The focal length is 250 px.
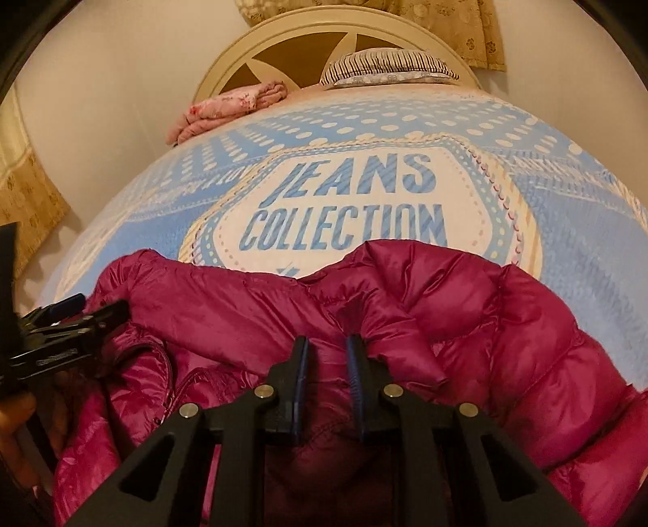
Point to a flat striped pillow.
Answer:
(388, 67)

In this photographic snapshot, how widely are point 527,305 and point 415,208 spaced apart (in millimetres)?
123

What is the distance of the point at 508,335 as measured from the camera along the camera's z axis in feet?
0.282

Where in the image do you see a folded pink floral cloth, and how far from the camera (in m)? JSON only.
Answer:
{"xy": [227, 109], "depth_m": 0.816}

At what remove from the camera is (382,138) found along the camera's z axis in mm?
309

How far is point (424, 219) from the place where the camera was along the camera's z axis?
0.176 m

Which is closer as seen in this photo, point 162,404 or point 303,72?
point 162,404

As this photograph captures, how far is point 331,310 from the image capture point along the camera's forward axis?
126 millimetres

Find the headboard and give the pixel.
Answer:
[283,44]

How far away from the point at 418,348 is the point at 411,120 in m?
0.420

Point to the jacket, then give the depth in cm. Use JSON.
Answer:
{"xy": [405, 316], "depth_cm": 10.8}

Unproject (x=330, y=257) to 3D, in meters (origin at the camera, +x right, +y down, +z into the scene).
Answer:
(0.002, -0.015, 0.175)

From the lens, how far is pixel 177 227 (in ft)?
0.870

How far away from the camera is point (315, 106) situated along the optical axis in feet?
1.988

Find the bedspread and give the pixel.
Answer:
(587, 251)

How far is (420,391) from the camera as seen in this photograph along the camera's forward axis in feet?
0.287

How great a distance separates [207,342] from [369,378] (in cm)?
9.4

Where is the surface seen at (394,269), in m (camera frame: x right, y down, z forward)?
(0.033, -0.004, 0.120)

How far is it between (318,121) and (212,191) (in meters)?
0.280

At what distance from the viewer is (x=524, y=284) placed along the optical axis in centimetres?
9.2

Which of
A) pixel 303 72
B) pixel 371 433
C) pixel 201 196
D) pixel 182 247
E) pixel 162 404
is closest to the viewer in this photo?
pixel 371 433

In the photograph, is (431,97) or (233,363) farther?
(431,97)
